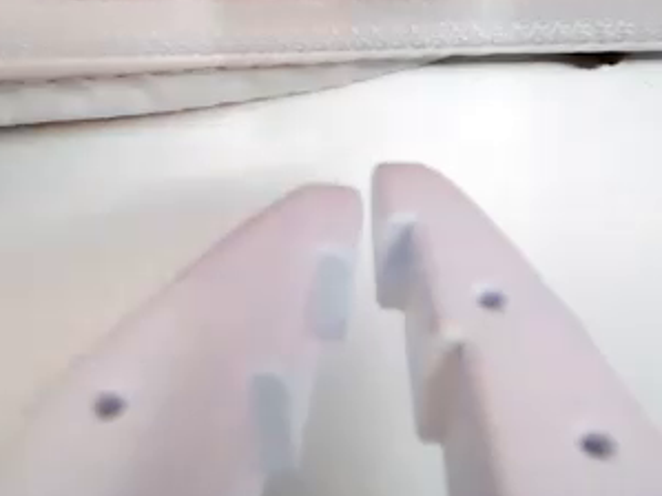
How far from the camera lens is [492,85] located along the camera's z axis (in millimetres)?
102

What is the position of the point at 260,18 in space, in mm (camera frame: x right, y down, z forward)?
(-8, -27, 86)

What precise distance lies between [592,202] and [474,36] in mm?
29

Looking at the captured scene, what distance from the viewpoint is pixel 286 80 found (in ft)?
0.317

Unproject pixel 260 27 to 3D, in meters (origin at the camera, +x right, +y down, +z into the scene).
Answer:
(-0.008, -0.026, 0.087)

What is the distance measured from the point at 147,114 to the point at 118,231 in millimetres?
16

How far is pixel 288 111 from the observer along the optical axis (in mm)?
100

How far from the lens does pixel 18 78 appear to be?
0.292ft

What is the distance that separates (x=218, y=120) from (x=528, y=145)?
0.041 m

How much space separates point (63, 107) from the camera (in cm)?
9.3

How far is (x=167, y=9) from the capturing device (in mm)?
85

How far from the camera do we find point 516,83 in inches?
4.00

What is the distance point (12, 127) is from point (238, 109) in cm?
3.0

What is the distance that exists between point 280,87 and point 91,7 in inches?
1.01

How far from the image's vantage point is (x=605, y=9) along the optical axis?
0.088 meters

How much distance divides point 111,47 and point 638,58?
69mm

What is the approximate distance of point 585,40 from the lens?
9.0cm

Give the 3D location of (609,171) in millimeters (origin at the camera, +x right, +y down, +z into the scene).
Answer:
(36, -10, 103)
